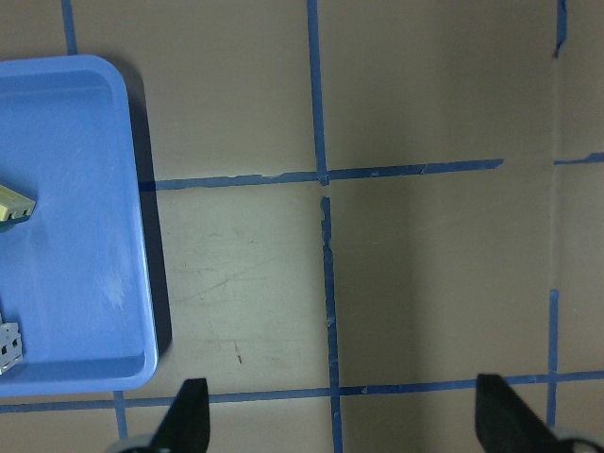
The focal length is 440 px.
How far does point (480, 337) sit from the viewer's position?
475 mm

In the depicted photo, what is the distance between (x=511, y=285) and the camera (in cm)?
46.6

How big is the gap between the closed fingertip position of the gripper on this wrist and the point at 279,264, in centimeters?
30.5

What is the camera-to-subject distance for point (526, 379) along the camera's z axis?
0.48 meters

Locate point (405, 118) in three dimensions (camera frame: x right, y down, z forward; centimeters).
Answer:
(10.1, -11.0, 44.0)

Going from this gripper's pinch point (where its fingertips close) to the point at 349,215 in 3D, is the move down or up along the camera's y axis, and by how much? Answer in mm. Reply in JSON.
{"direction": "up", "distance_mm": 71}

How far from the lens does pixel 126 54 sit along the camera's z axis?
16.94 inches

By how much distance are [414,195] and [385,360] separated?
18.1 centimetres

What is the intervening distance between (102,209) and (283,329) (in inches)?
8.95

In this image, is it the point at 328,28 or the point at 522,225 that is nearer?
the point at 328,28

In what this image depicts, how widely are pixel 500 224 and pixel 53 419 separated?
534 millimetres

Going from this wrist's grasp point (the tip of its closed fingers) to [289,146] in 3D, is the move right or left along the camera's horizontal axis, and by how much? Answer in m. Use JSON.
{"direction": "left", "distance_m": 0.028}

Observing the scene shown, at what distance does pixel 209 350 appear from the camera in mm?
477

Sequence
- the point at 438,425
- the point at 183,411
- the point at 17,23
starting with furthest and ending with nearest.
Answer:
the point at 438,425 > the point at 17,23 > the point at 183,411

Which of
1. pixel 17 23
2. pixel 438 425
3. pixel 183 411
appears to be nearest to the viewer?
pixel 183 411

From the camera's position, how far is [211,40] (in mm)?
428

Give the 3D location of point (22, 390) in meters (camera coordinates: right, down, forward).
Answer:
(-0.292, 0.168, 0.450)

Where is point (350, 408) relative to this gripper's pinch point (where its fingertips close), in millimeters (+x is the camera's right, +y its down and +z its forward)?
(39, 143, 327)

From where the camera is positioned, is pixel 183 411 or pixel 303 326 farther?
pixel 303 326

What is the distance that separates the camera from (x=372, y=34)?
428 millimetres

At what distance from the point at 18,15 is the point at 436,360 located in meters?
0.55

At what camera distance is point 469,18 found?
0.43 metres

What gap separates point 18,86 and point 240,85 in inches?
8.54

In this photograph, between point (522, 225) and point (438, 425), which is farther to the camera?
point (438, 425)

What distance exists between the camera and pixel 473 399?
486mm

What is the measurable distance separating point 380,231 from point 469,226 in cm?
9.2

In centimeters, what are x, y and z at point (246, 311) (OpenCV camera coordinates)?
(-6.2, 9.0, 47.0)
